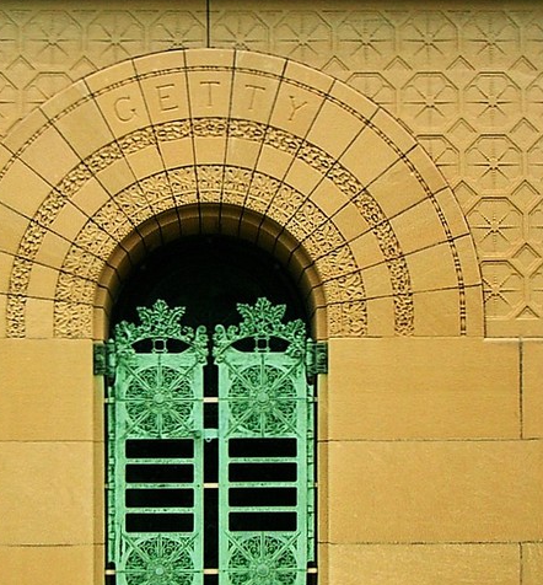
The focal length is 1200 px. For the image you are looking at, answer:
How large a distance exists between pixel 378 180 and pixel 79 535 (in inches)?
122

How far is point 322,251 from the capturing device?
8.13m

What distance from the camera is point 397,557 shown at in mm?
7918

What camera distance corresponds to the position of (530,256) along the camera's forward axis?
8.22m

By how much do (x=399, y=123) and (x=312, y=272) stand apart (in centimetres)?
117

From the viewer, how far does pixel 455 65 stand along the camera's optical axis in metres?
8.35

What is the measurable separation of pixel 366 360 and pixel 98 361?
1.79 metres

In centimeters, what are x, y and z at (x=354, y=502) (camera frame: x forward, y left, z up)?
(793, -55, -138)

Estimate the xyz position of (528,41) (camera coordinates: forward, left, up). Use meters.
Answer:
(8.44, -1.76, 1.72)

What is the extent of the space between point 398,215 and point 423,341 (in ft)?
2.82

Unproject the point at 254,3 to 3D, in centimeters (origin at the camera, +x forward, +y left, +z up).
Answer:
(831, 12, 198)

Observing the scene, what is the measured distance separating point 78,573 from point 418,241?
10.4 feet

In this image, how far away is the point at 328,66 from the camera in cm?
829

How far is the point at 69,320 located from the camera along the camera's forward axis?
26.2ft

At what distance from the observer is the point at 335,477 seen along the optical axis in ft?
26.1

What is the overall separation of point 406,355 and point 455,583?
60.2 inches

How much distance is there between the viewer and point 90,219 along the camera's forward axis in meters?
8.06

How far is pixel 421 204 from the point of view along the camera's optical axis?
8.19m
